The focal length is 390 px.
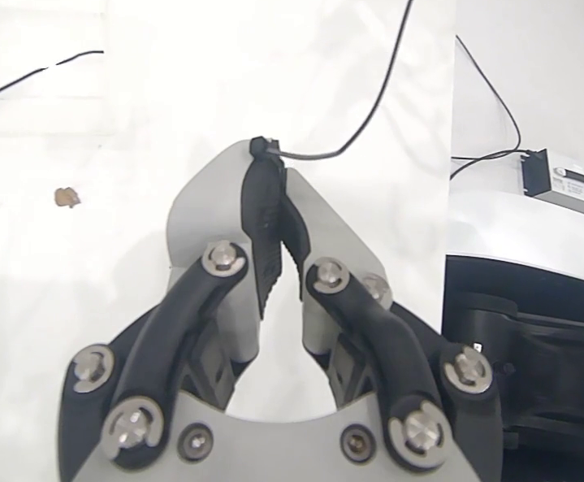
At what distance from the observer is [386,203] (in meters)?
0.27

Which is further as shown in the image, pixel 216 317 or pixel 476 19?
pixel 476 19

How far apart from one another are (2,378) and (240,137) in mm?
180

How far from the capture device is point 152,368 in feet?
0.24

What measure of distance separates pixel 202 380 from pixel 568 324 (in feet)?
2.61

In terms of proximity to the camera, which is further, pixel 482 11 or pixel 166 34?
pixel 482 11

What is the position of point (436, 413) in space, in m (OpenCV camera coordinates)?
(0.023, 0.028, 0.069)

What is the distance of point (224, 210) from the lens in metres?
0.10

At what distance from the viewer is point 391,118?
28.8cm

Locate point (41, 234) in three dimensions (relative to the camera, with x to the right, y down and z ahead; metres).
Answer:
(-0.134, -0.003, 0.202)

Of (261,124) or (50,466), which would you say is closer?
(50,466)

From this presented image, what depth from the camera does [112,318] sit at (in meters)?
0.21

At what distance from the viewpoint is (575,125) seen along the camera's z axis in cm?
128.0

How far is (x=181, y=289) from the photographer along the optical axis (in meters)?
0.09

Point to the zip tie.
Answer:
(404, 19)

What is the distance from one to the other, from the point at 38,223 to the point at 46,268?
2.5 centimetres

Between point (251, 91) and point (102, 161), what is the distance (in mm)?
108

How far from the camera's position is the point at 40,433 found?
191mm
